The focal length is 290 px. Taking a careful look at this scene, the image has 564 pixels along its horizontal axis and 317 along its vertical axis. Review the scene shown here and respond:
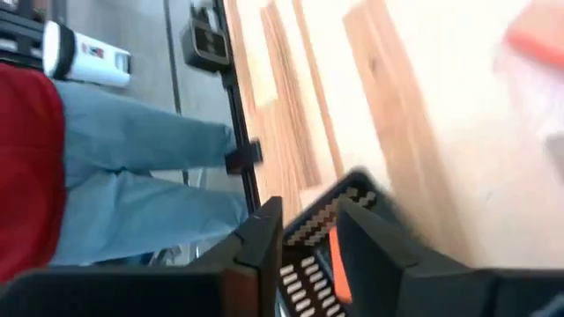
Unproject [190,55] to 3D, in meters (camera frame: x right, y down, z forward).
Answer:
(-0.101, -0.115, 0.315)

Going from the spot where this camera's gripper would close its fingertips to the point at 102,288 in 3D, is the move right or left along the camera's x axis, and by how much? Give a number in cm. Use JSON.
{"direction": "left", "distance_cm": 3.2}

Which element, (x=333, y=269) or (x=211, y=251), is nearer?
(x=211, y=251)

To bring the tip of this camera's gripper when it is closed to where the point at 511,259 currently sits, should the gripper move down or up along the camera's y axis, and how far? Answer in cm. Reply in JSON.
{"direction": "down", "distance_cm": 3.9}

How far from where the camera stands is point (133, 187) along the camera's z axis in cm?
58.0

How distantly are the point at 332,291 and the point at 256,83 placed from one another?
0.732 ft

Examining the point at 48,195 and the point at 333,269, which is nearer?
the point at 333,269

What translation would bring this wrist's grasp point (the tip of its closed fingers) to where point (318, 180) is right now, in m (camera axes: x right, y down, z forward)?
(0.022, 0.000, 0.149)

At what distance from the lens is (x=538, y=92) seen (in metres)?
0.16

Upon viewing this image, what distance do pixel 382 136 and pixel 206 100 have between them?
1800mm

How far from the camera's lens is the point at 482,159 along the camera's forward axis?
0.581ft

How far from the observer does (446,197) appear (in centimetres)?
18.9

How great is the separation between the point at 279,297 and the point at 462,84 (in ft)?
0.65

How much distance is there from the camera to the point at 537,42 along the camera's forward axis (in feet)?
0.53

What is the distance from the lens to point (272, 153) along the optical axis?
298 millimetres

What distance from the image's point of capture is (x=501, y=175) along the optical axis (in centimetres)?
17.0

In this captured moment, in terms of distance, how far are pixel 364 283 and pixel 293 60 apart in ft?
0.81

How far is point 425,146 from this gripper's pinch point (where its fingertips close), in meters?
0.13

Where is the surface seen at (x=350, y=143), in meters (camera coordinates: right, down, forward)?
(0.057, -0.014, 0.239)

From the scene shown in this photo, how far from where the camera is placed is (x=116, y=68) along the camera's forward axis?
266.4 cm

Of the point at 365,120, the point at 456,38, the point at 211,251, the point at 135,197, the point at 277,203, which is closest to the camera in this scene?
the point at 211,251

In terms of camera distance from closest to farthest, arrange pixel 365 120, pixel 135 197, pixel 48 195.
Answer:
1. pixel 365 120
2. pixel 48 195
3. pixel 135 197

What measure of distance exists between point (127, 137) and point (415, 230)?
57.1 cm

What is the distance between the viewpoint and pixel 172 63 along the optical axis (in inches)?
87.50

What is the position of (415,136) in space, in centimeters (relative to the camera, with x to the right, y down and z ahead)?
(9.6, -1.6, 20.4)

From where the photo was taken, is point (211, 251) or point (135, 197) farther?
point (135, 197)

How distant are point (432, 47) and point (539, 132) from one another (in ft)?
0.28
